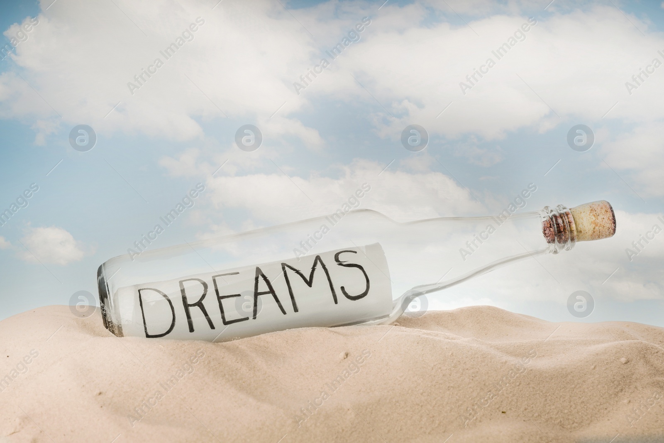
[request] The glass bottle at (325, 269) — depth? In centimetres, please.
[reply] 37.5 centimetres
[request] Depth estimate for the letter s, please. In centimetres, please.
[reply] 37.8 centimetres
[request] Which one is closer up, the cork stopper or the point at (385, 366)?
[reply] the point at (385, 366)
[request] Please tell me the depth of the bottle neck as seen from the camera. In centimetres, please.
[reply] 37.9 centimetres
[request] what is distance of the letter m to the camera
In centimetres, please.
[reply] 37.0 centimetres
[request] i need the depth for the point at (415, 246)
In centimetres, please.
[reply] 41.1 centimetres
